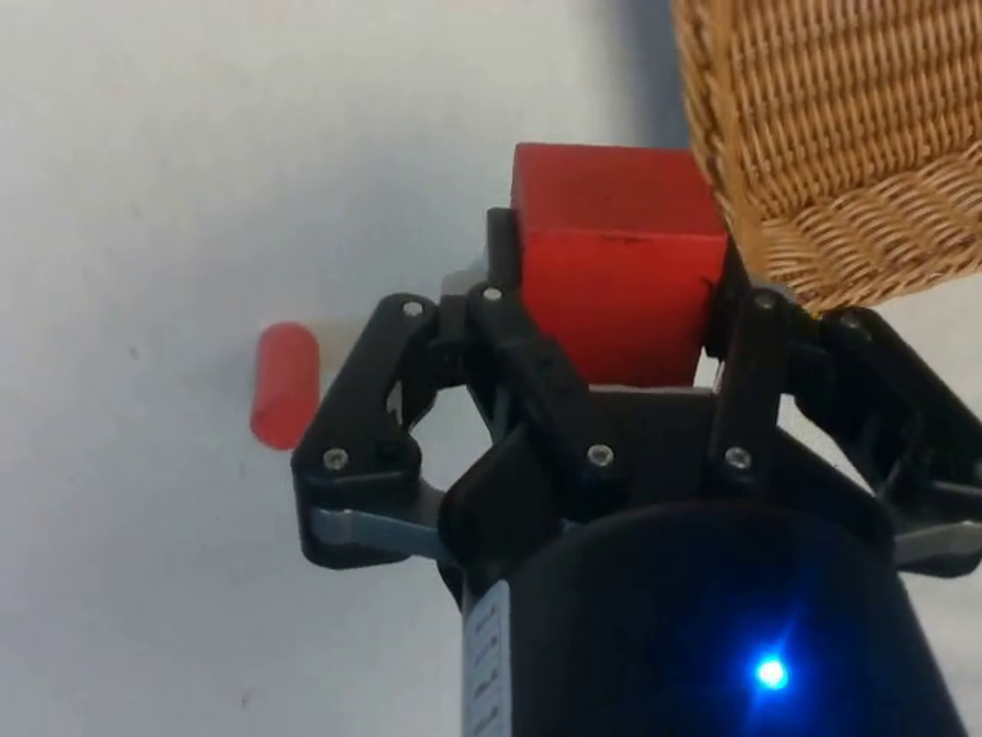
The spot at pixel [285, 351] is 22 mm above the table.
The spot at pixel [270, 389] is 50 mm above the table.
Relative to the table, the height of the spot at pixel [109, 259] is 0 mm.
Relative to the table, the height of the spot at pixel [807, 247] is 32 mm.
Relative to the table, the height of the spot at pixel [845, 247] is 38 mm.
